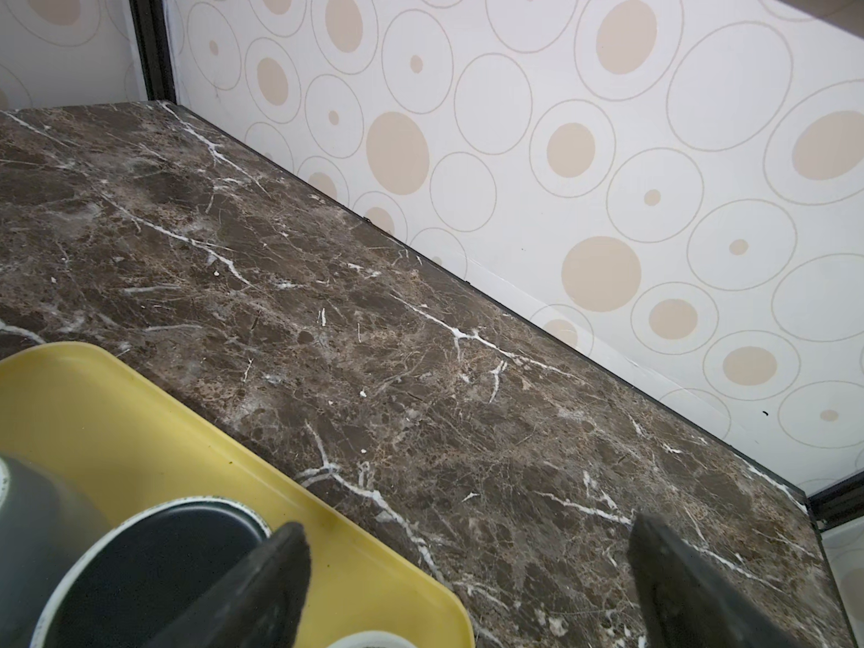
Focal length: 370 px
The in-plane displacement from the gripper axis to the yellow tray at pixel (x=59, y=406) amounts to 0.291 metres left and 0.078 metres down.
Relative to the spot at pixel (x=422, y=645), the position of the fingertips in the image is higher.
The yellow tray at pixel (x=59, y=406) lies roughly 0.337 metres from the fingertips.
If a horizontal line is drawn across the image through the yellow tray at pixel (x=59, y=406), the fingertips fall below it.
